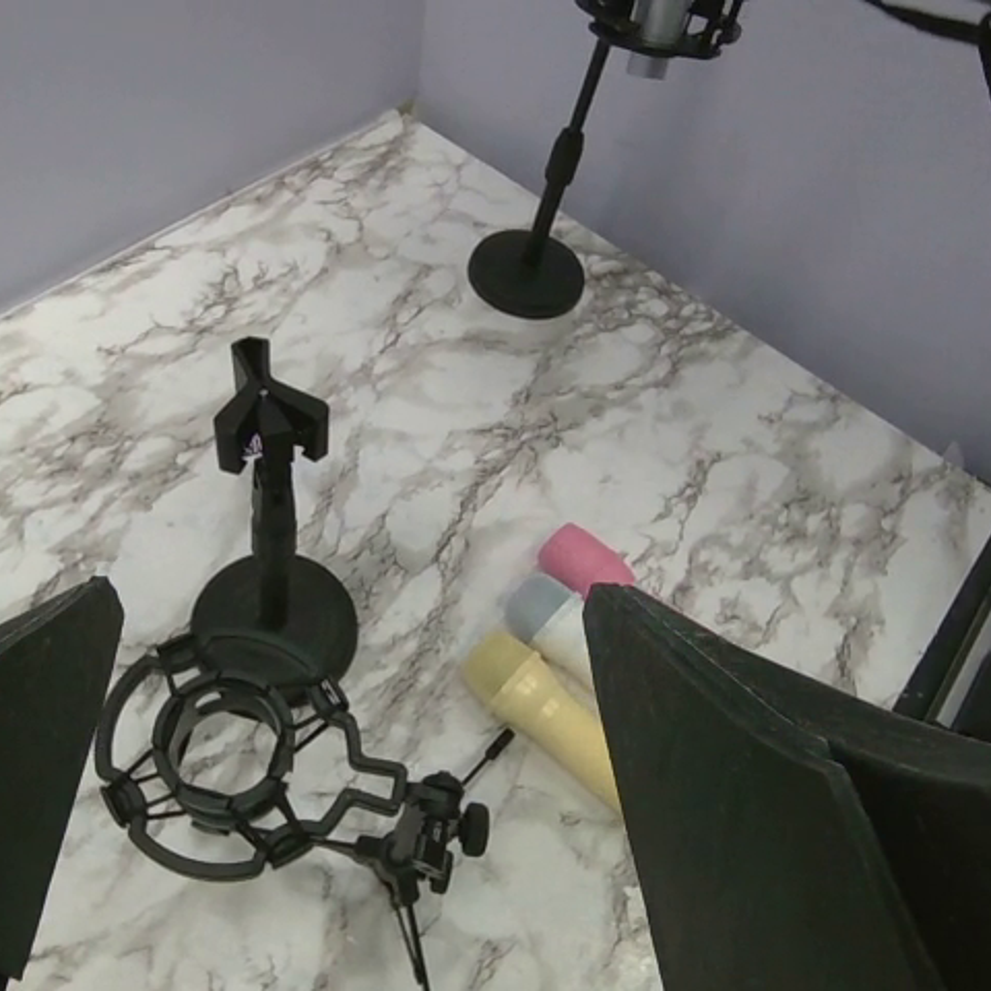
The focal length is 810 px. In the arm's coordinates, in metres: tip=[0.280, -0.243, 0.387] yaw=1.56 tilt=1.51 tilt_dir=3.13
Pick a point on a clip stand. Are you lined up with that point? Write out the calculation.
Clip stand: at (277, 593)
Going straight down, the gripper lands at: (321, 848)
Offset right in the image ≈ -0.031 m
Offset up in the image ≈ 0.171 m
Image right, in the arm's axes = (cos(yaw), sin(yaw)) = (cos(1.56), sin(1.56)) = (0.011, 1.000)
Image up, in the arm's axes = (-sin(yaw), cos(yaw)) = (-1.000, 0.011)
Move = offset right × image right + offset up × image up = -0.031 × (0.011, 1.000) + 0.171 × (-1.000, 0.011) = (-0.171, -0.029) m
Target = tip + move = (0.280, -0.243) + (-0.171, -0.029) = (0.109, -0.272) m
Length of the move = √((-0.171)² + (-0.029)²) = 0.173 m
Lined up (within 0.02 m)? 0.173 ≥ 0.02, so no
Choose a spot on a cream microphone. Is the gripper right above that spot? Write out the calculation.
Cream microphone: at (506, 672)
Going straight down, the gripper lands at: (321, 848)
Offset right in the image ≈ 0.111 m
Offset up in the image ≈ 0.137 m
Image right, in the arm's axes = (cos(yaw), sin(yaw)) = (cos(1.56), sin(1.56)) = (0.011, 1.000)
Image up, in the arm's axes = (-sin(yaw), cos(yaw)) = (-1.000, 0.011)
Move = offset right × image right + offset up × image up = 0.111 × (0.011, 1.000) + 0.137 × (-1.000, 0.011) = (-0.136, 0.113) m
Target = tip + move = (0.280, -0.243) + (-0.136, 0.113) = (0.144, -0.130) m
Length of the move = √((-0.136)² + 0.113²) = 0.177 m
Lined up (within 0.02 m)? 0.177 ≥ 0.02, so no
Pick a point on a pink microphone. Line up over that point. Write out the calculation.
Pink microphone: at (577, 558)
Going straight down, the gripper lands at: (321, 848)
Offset right in the image ≈ 0.167 m
Offset up in the image ≈ 0.224 m
Image right, in the arm's axes = (cos(yaw), sin(yaw)) = (cos(1.56), sin(1.56)) = (0.011, 1.000)
Image up, in the arm's axes = (-sin(yaw), cos(yaw)) = (-1.000, 0.011)
Move = offset right × image right + offset up × image up = 0.167 × (0.011, 1.000) + 0.224 × (-1.000, 0.011) = (-0.222, 0.169) m
Target = tip + move = (0.280, -0.243) + (-0.222, 0.169) = (0.058, -0.074) m
Length of the move = √((-0.222)² + 0.169²) = 0.279 m
Already lined up (within 0.02 m)? 0.279 ≥ 0.02, so no
